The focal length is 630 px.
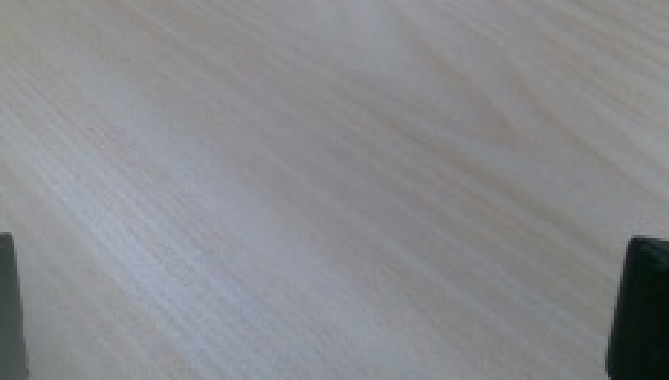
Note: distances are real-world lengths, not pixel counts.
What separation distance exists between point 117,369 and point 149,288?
0.81 inches

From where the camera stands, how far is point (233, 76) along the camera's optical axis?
186mm

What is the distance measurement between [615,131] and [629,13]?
50 millimetres

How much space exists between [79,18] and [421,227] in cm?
12.5

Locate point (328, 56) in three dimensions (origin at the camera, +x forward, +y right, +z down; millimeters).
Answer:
(193, -2, -40)

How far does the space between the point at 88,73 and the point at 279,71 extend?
5.7 cm

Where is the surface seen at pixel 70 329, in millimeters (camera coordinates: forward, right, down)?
(139, -61, 32)

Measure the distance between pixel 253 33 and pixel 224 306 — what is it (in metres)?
0.091

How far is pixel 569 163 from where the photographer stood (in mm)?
177

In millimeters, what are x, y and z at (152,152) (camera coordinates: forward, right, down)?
(169, -50, -10)

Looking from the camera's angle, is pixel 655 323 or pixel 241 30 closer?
pixel 655 323

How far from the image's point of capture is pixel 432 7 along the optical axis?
20.8 cm

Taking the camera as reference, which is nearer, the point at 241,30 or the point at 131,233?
the point at 131,233

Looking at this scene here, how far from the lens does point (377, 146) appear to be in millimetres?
175

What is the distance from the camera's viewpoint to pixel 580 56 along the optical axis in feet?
0.656

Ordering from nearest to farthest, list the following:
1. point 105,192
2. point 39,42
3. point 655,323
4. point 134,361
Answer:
point 655,323 < point 134,361 < point 105,192 < point 39,42

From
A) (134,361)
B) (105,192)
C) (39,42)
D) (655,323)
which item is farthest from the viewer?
(39,42)

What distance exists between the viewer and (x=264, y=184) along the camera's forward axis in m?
0.166

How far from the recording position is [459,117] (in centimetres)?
18.3

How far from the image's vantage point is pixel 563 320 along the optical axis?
0.497 feet

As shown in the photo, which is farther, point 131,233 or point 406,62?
point 406,62

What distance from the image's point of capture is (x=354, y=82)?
0.187 metres
